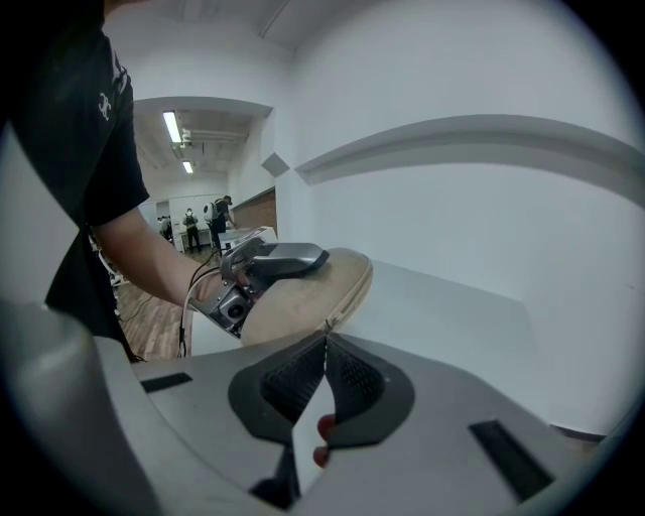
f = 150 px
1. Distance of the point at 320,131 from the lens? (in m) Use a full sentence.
Relative to the camera, the point at 320,131 sits at a depth of 0.91 metres.
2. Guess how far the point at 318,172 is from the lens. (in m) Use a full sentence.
The point at 318,172 sits 1.23 metres from the camera.
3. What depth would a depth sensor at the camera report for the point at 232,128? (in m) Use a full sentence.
The distance between the lens and the point at 232,128 is 2.26 metres.
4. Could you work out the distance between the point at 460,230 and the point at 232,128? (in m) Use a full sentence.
The actual distance between the point at 460,230 and the point at 232,128 is close to 3.94 metres.
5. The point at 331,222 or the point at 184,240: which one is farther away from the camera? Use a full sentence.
Given the point at 331,222 and the point at 184,240, the farther one from the lens is the point at 184,240.
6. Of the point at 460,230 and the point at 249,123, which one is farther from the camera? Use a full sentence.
Between the point at 249,123 and the point at 460,230, the more distant from the lens is the point at 249,123.
